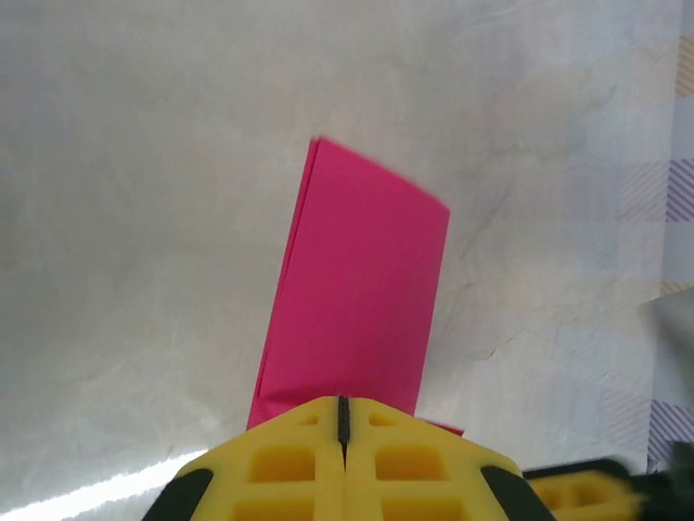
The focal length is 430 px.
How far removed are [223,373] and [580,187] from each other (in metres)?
0.33

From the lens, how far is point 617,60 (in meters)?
0.39

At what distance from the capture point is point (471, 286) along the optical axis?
0.800 ft

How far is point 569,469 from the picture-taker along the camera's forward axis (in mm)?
153

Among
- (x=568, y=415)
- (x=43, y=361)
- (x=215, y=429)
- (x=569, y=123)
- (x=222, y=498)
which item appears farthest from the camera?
(x=568, y=415)

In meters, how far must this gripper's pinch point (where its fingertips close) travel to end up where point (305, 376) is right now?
0.08

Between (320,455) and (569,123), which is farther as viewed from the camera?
(569,123)

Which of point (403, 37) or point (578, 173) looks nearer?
point (403, 37)

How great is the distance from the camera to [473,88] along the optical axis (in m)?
0.23

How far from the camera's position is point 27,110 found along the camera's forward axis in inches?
4.06

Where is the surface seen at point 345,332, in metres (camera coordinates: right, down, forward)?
(0.002, 0.030, 0.179)

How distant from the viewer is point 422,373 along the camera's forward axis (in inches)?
8.58

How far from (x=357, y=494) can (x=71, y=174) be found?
0.344 ft

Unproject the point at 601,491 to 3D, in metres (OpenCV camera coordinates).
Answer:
(0.087, 0.077, 0.141)

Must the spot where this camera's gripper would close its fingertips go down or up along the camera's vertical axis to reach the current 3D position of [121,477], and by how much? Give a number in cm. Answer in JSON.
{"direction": "down", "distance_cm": 2.8}

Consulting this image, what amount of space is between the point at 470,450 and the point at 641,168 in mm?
526

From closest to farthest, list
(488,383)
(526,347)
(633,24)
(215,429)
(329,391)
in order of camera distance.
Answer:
(215,429)
(329,391)
(488,383)
(526,347)
(633,24)

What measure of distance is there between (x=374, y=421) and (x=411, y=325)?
0.438ft

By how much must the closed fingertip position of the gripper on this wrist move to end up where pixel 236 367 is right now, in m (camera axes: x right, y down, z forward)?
(-0.037, 0.001, 0.053)

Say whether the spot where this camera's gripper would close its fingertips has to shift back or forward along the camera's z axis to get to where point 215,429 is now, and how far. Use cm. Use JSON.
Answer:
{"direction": "forward", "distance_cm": 4.9}

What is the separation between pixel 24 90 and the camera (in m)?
0.10

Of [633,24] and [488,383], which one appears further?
[633,24]

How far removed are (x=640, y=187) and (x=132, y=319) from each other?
0.53 m

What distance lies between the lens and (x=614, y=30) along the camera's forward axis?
0.38 metres

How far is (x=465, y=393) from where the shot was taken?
247 millimetres

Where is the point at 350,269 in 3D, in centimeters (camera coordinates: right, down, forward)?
(0.4, 0.3, 17.9)

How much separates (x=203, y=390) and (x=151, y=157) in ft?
0.24
